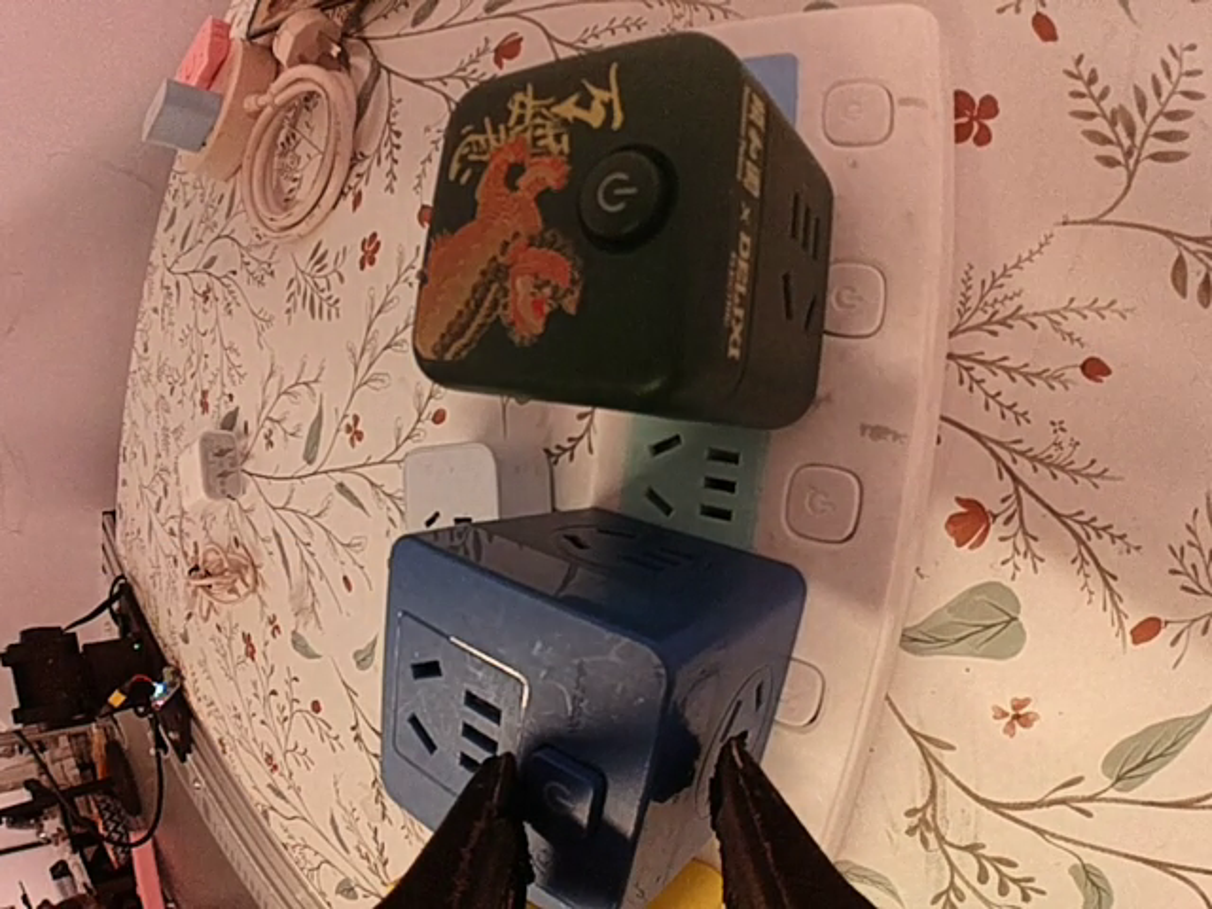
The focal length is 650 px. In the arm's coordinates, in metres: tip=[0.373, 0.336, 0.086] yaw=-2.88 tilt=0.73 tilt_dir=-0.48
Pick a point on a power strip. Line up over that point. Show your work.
Power strip: at (826, 493)
Going straight down, the gripper lands at: (618, 781)
Gap right in the image: about 0.019 m
Gap up in the image: about 0.044 m
Image right, in the arm's axes = (cos(yaw), sin(yaw)) = (cos(-2.88), sin(-2.88)) = (-0.966, -0.259)
Image up, in the arm's axes = (-sin(yaw), cos(yaw)) = (0.259, -0.966)
Move = gap right * image right + gap up * image up = 0.019 * (-0.966, -0.259) + 0.044 * (0.259, -0.966) = (-0.007, -0.047) m
Goal = tip + move = (0.373, 0.336) + (-0.007, -0.047) = (0.366, 0.289) m
Length of the move = sqrt((-0.007)^2 + (-0.047)^2) = 0.048 m
Already lined up (within 0.02 m)? 0.048 >= 0.02, so no
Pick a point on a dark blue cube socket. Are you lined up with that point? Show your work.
Dark blue cube socket: at (599, 644)
Going straight down, the gripper lands at: (618, 781)
Gap right in the image: about 0.003 m
Gap up in the image: about 0.025 m
Image right, in the arm's axes = (cos(yaw), sin(yaw)) = (cos(-2.88), sin(-2.88)) = (-0.966, -0.259)
Image up, in the arm's axes = (-sin(yaw), cos(yaw)) = (0.259, -0.966)
Move = gap right * image right + gap up * image up = 0.003 * (-0.966, -0.259) + 0.025 * (0.259, -0.966) = (0.004, -0.025) m
Goal = tip + move = (0.373, 0.336) + (0.004, -0.025) = (0.377, 0.311) m
Length of the move = sqrt(0.004^2 + (-0.025)^2) = 0.025 m
Lined up (within 0.02 m)? 0.025 >= 0.02, so no
